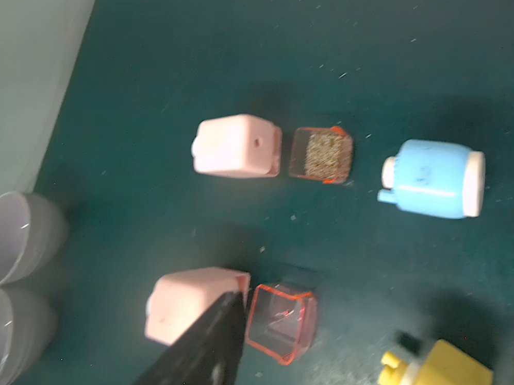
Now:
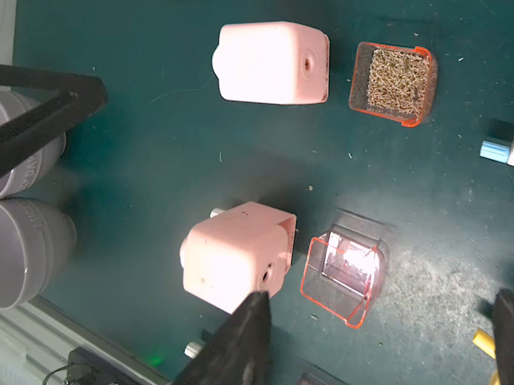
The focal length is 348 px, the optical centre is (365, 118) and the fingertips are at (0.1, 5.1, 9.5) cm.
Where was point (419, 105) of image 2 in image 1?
[340, 170]
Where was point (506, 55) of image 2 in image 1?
[396, 130]
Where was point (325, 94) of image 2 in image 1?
[275, 170]
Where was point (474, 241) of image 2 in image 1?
[385, 277]
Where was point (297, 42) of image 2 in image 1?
[249, 126]
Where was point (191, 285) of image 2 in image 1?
[152, 329]
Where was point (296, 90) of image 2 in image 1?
[245, 159]
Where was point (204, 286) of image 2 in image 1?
[163, 326]
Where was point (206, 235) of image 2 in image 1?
[171, 280]
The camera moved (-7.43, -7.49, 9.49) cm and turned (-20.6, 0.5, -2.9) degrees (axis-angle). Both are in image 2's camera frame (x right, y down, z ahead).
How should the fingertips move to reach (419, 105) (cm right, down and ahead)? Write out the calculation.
In image 1: (340, 170)
Lens distortion: small
Corrected for the turn = (340, 170) rotated by (20.6, -0.5, 2.9) degrees = (337, 42)
Shift in x = 337 - 419 = -82 px
Pixels from centre = 337 - 365 = -28 px
Depth = (focal length × move right - pixels from centre × move ahead) / shift = (348 × (-7.43) - (-28) × 9.49) / (-82) = (-2585.64 - (-265.72)) / (-82) = -2319.92 / (-82) = 28.3 cm
Right of the camera = (x - centre x) × depth / focal length = (419 - 365) × 28.3 / 348 = 4.4 cm
Down from the camera = (y - centre y) × depth / focal length = (105 - 118) × 28.3 / 348 = -1.1 cm
Offset = (right, down, depth) - fingertips = (4.4, -1.1, 28.3) - (0.1, 5.1, 9.5) = (4.3, -6.2, 18.8) cm
Between the fingers? no
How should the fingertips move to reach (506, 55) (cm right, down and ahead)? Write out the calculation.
In image 1: (396, 130)
Lens distortion: small
Corrected for the turn = (396, 130) rotated by (20.6, -0.5, 2.9) degrees = (397, 2)
Shift in x = 397 - 506 = -109 px
Pixels from centre = 397 - 365 = 32 px
Depth = (focal length × move right - pixels from centre × move ahead) / shift = (348 × (-7.43) - 32 × 9.49) / (-109) = (-2585.64 - 303.68) / (-109) = -2889.32 / (-109) = 26.5 cm
Right of the camera ≈ 10.7 cm
Down from the camera ≈ -4.5 cm
Offset = (right, down, depth) - fingertips = (10.7, -4.5, 26.5) - (0.1, 5.1, 9.5) = (10.6, -9.6, 17.0) cm
Between the fingers? no
